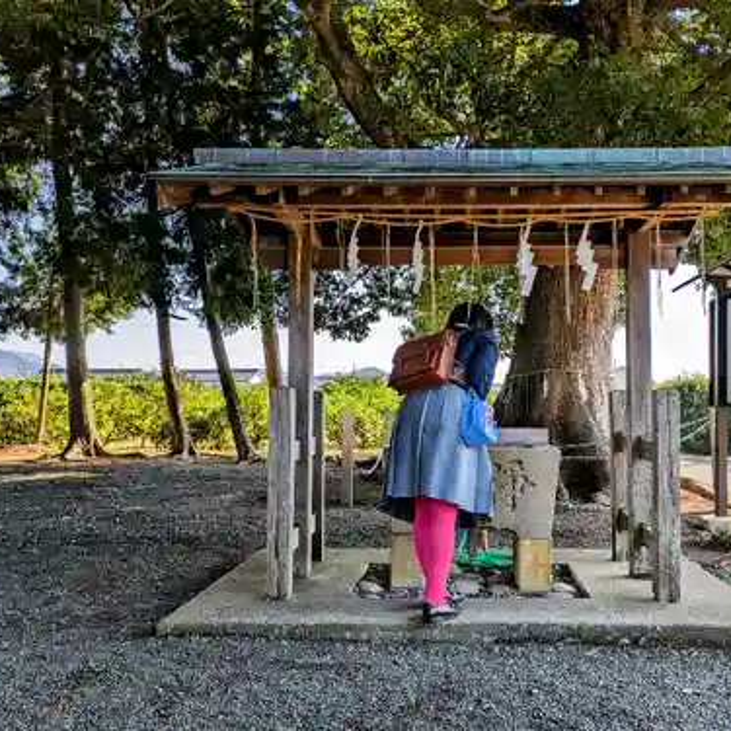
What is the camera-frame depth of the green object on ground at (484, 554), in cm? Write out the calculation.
Opposite edges: (455, 554), (513, 554)
Actual size across the line of sight ≈ 35.9 cm
Size in pixels = 513 - 455 = 58 px
Focal length ≈ 870 px
Distance = focal length · actual size / size in pixels = 870 · 35.9 / 58 = 538.5 cm
